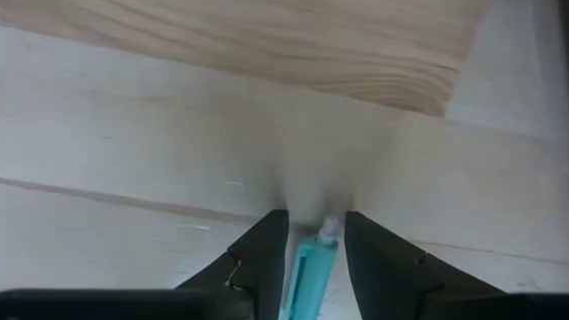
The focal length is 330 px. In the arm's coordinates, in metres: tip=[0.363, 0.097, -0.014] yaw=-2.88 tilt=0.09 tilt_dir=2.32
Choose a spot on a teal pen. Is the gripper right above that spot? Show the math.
Teal pen: at (317, 247)
Spot straight below the gripper: (315, 223)
Gap right in the picture: about 0.001 m
Gap up in the picture: about -0.008 m
Picture right, in the arm's axes = (cos(yaw), sin(yaw)) = (cos(-2.88), sin(-2.88)) = (-0.966, -0.259)
Picture up, in the arm's axes = (-sin(yaw), cos(yaw)) = (0.259, -0.966)
Move = gap right * picture right + gap up * picture up = 0.001 * (-0.966, -0.259) + (-0.008) * (0.259, -0.966) = (-0.003, 0.007) m
New position = tip + move = (0.363, 0.097) + (-0.003, 0.007) = (0.360, 0.104) m
Distance to move = sqrt((-0.003)^2 + 0.007^2) = 0.008 m
Lined up (within 0.02 m)? 0.008 < 0.02, so yes
